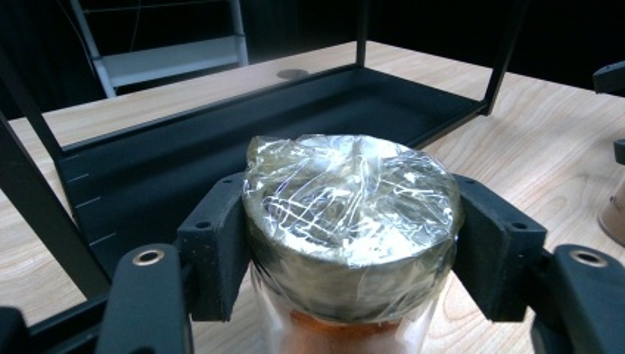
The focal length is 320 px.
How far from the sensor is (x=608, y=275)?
0.060 meters

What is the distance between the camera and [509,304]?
0.075m

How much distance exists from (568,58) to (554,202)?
0.986m

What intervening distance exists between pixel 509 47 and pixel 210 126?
0.315m

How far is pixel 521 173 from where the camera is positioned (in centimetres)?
26.0

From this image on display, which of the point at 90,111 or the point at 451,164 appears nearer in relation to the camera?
the point at 451,164

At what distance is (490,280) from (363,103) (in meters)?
0.306

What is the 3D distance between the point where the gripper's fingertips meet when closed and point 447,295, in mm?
97

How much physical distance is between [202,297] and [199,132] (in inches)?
10.00

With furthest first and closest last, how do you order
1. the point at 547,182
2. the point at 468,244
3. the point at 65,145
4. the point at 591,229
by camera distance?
1. the point at 65,145
2. the point at 547,182
3. the point at 591,229
4. the point at 468,244

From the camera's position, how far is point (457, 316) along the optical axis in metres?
0.155

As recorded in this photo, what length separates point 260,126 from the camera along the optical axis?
31.5 centimetres

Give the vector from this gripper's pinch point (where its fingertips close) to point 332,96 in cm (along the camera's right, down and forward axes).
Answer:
(1.5, -10.1, 26.6)

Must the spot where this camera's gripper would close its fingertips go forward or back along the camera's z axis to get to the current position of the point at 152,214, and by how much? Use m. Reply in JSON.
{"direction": "forward", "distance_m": 0.098}

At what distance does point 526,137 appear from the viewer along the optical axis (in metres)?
0.313

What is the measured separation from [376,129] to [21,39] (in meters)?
1.890

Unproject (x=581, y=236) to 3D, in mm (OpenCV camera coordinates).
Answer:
(172, 38, 201)

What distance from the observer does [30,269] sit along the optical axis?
17.8 cm

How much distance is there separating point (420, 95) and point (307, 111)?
146 mm

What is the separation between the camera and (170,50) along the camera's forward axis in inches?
61.88

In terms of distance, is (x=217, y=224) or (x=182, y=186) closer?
(x=217, y=224)

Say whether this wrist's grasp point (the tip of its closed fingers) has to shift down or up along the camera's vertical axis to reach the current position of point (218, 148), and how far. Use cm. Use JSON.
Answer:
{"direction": "up", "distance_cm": 3.2}

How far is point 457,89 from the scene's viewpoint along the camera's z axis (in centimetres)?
41.7

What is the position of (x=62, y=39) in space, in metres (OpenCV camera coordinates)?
(-1.194, -0.663, 1.526)

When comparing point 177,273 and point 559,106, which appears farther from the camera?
point 559,106

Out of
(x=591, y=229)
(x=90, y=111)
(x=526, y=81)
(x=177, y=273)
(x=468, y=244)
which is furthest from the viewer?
(x=526, y=81)

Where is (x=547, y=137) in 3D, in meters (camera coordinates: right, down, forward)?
(0.234, -0.038, 0.313)
